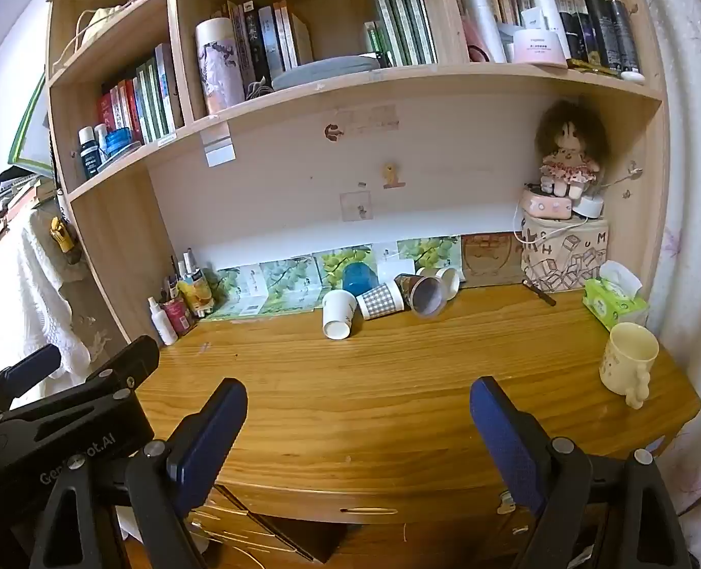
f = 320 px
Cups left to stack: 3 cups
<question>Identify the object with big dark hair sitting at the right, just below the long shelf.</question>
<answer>A doll</answer>
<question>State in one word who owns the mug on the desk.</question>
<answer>Unknown</answer>
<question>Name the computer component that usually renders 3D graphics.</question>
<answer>The GPU (graphics card)</answer>
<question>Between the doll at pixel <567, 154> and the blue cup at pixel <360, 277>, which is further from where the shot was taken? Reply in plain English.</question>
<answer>The blue cup lies farther out.</answer>
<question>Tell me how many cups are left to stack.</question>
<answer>3 cups</answer>
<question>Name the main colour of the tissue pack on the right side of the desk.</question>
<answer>Green</answer>
